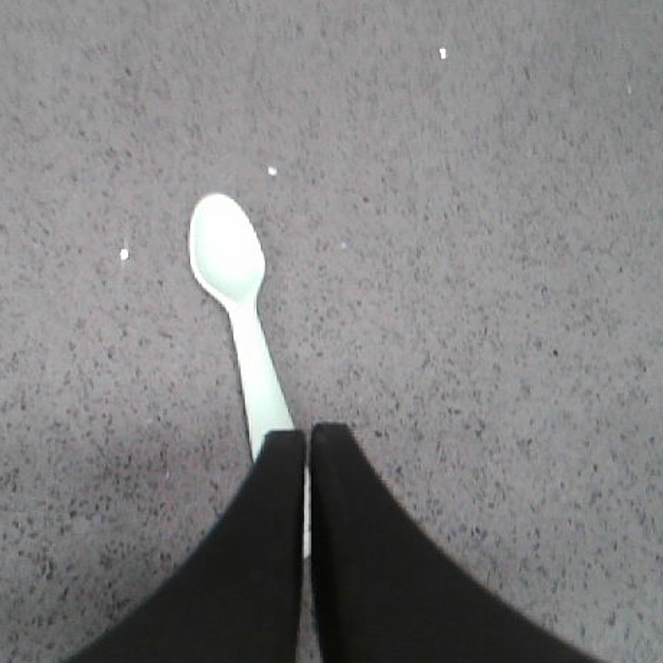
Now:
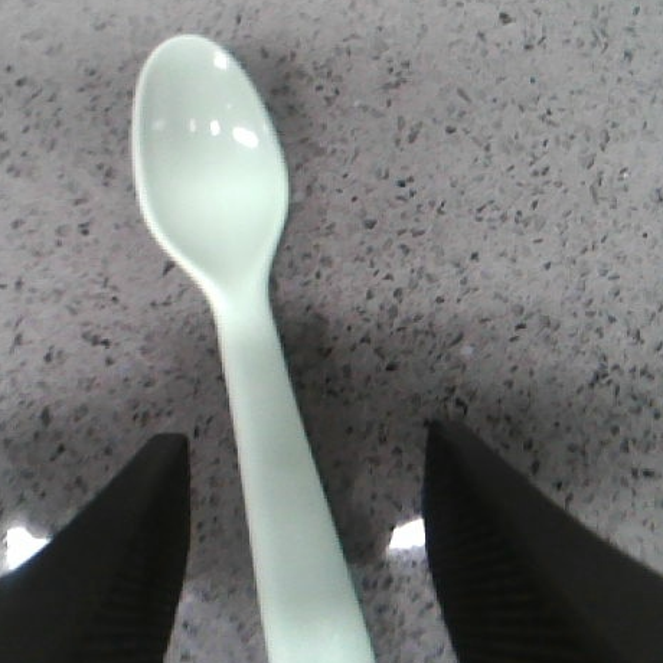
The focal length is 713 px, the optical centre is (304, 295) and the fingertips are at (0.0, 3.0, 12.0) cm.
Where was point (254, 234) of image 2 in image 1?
[248, 281]
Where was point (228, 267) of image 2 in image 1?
[235, 295]
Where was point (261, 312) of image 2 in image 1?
[252, 315]
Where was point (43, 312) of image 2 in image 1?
[138, 320]
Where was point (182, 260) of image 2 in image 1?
[213, 291]
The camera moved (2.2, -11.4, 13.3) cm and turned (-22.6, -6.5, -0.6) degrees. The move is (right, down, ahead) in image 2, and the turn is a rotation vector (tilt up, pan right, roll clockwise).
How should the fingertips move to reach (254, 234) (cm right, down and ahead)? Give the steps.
Match in image 1: (248, 281)
Lens distortion: small
Corrected for the turn = (248, 281) rotated by (22.6, 6.5, 0.6) degrees = (330, -18)
Parallax in y = -18 − 234 = -252 px
Pixels from centre = -18 − 295 = -313 px
Depth = (focal length × move down − pixels from centre × move ahead) ÷ parallax = (713 × (-11.4) − (-313) × 13.3) ÷ (-252) = (-8128.2 − (-4162.9)) ÷ (-252) = -3965.3 ÷ (-252) = 15.7 cm
Right of the camera = (x − centre x) × depth ÷ focal length = (254 − 304) × 15.7 ÷ 713 = -1.1 cm
Down from the camera = (y − centre y) × depth ÷ focal length = (234 − 295) × 15.7 ÷ 713 = -1.3 cm
From the fingertips = (right, down, depth) − fingertips = (-1.1, -1.3, 15.7) − (0.0, 3.0, 12.0) = (-1.1, -4.3, 3.7) cm
If I closed now, would that point be between the fingertips? no
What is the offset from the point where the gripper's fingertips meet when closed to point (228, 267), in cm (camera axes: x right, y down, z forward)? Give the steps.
Match in image 1: (235, 295)
Lens distortion: small
Corrected for the turn = (235, 295) rotated by (22.6, 6.5, 0.6) degrees = (316, -2)
Parallax in y = -2 − 267 = -269 px
Pixels from centre = -2 − 295 = -297 px
Depth = (focal length × move down − pixels from centre × move ahead) ÷ parallax = (713 × (-11.4) − (-297) × 13.3) ÷ (-269) = (-8128.2 − (-3950.1)) ÷ (-269) = -4178.1 ÷ (-269) = 15.5 cm
Right of the camera = (x − centre x) × depth ÷ focal length = (228 − 304) × 15.5 ÷ 713 = -1.7 cm
Down from the camera = (y − centre y) × depth ÷ focal length = (267 − 295) × 15.5 ÷ 713 = -0.6 cm
From the fingertips = (right, down, depth) − fingertips = (-1.7, -0.6, 15.5) − (0.0, 3.0, 12.0) = (-1.7, -3.6, 3.5) cm
If I closed now, would that point be between the fingertips? no
